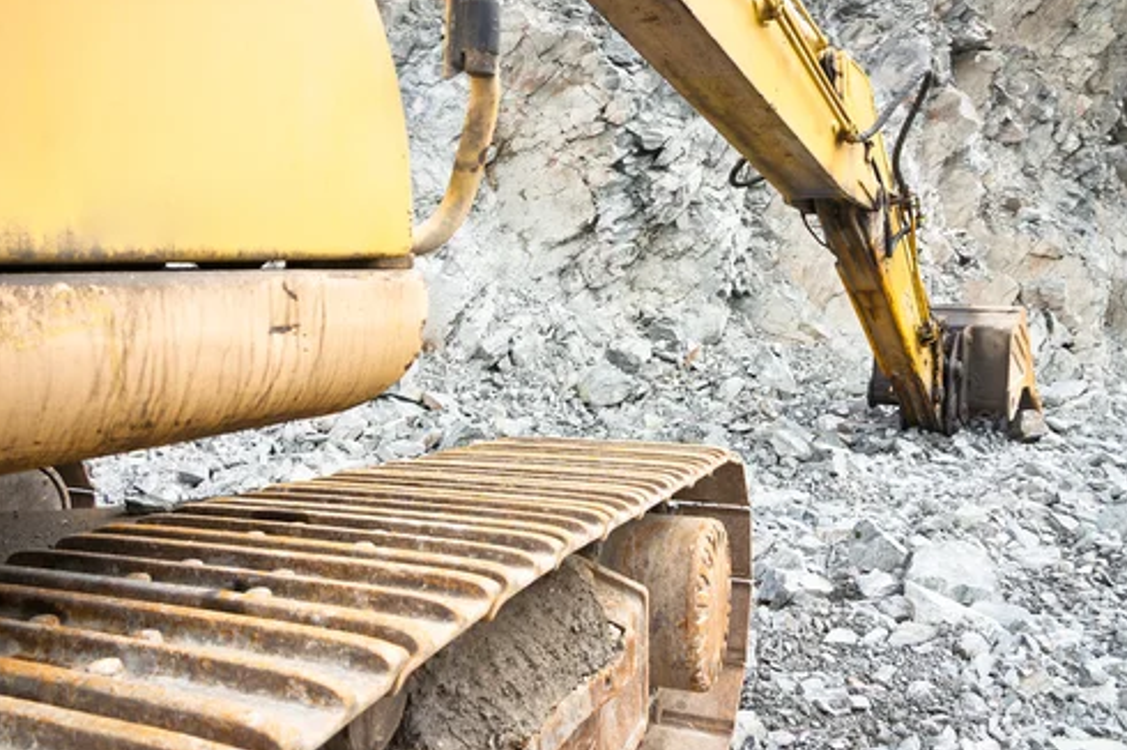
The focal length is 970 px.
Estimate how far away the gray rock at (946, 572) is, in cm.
364.1
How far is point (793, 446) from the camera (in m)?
5.89
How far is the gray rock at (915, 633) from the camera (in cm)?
317.0
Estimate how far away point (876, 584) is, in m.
3.59
